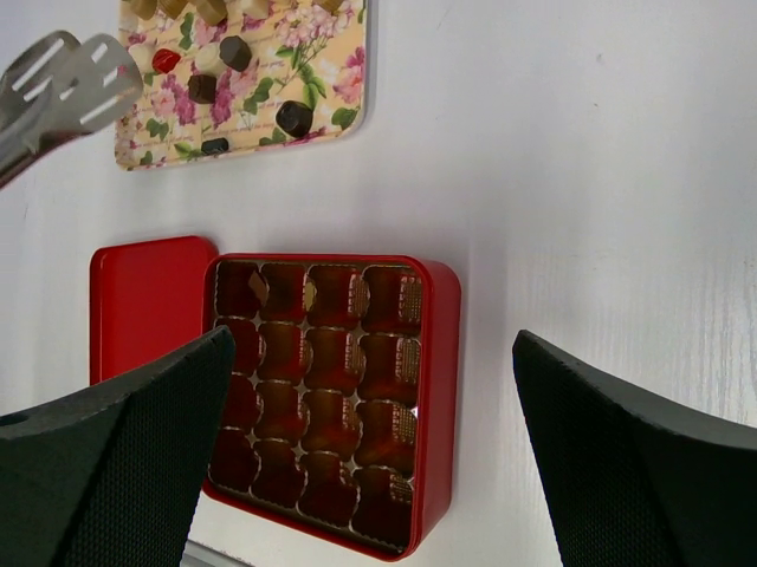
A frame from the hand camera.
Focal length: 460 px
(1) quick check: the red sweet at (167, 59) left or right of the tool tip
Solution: left
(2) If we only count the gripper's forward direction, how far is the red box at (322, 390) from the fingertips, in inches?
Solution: 2.6 in
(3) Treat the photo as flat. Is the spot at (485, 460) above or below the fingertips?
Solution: below
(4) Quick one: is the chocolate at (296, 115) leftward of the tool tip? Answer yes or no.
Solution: yes
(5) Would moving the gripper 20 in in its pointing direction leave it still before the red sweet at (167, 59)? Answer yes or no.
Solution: no
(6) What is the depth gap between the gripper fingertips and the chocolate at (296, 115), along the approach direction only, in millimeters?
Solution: 254 mm
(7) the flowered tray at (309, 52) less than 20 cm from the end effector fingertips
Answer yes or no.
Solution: no
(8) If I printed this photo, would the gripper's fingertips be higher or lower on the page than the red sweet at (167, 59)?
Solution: lower
